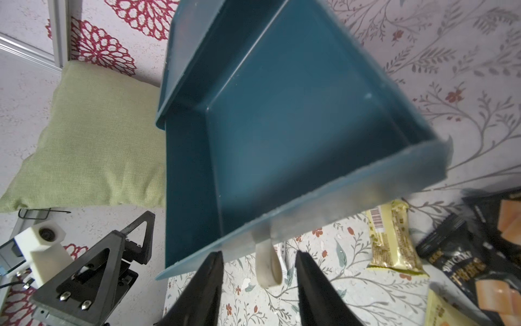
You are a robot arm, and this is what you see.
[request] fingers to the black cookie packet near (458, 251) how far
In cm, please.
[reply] 18.7 cm
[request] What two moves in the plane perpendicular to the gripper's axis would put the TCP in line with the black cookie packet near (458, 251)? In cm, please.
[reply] right 17.4 cm, down 5.0 cm
